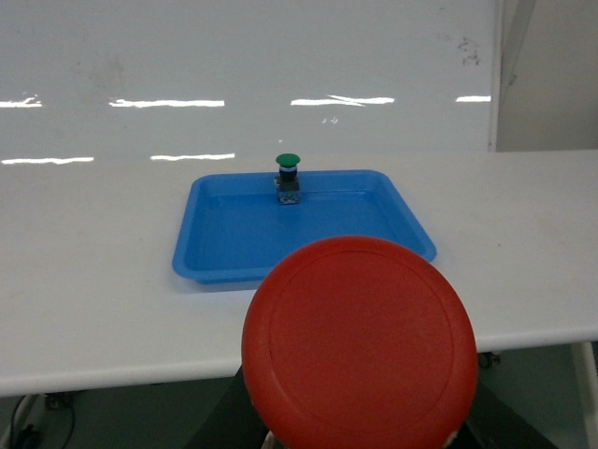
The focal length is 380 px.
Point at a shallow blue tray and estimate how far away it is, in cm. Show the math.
Location: (237, 233)
Endpoints: (180, 231), (414, 216)
Apparent size = sqrt((414 - 180)^2 + (231 - 216)^2) = 234 px
True size: about 32.6 cm
Depth = focal length * true size / apparent size = 380 * 32.6 / 234 = 52.9 cm
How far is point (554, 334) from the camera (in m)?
0.42
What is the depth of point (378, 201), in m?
0.62
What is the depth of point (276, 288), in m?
0.06
